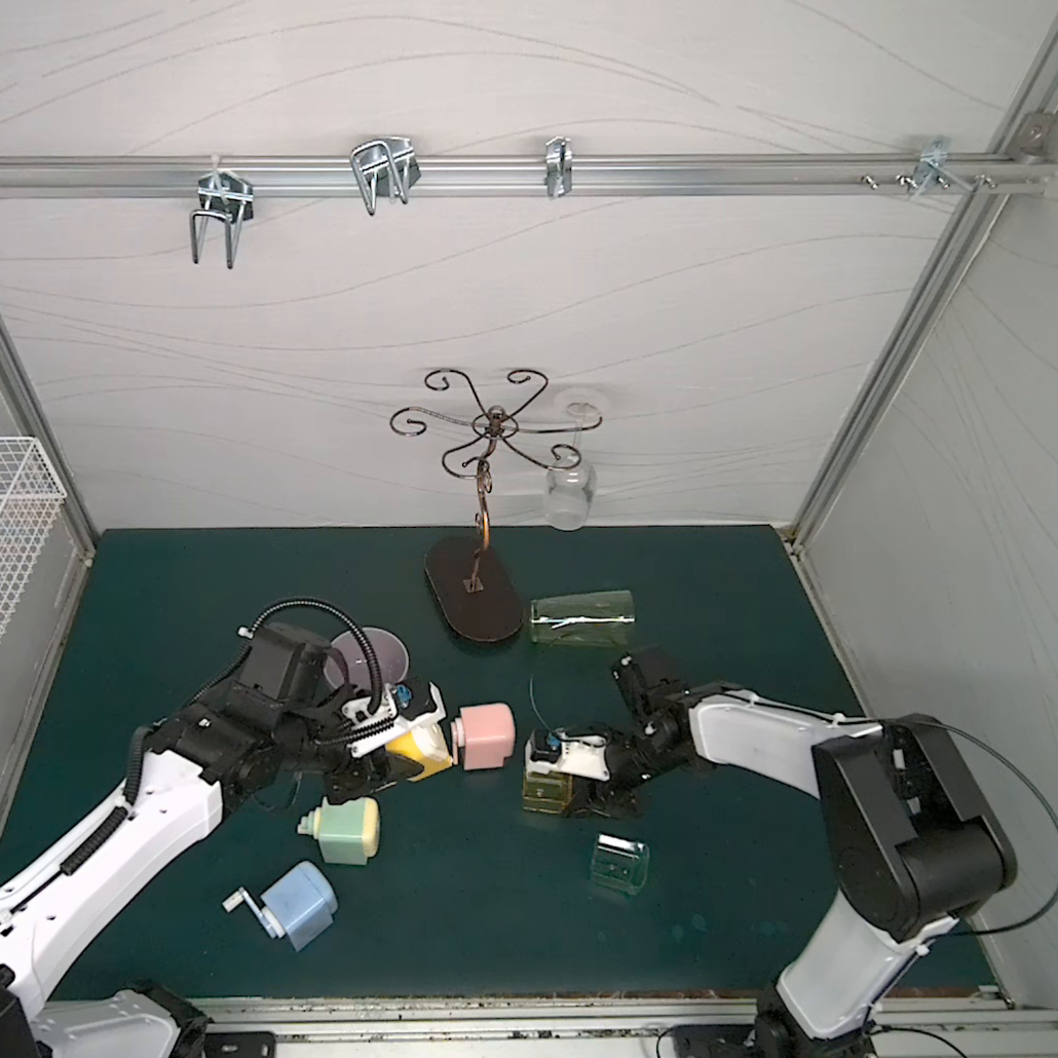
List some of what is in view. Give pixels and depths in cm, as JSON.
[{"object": "pink pencil sharpener", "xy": [486, 734], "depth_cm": 91.4}, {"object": "green clear tray", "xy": [618, 862], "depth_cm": 89.1}, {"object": "metal double hook", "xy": [225, 195], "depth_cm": 80.1}, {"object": "blue pencil sharpener", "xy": [300, 905], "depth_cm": 78.2}, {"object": "copper wine glass stand", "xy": [475, 592], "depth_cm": 114.8}, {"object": "clear hanging wine glass", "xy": [566, 485], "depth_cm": 99.8}]
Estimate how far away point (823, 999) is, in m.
0.618
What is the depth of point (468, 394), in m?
0.963
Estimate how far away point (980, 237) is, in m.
0.879
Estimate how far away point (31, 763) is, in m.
0.976
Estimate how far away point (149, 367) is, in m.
1.057
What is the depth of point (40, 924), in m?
0.438
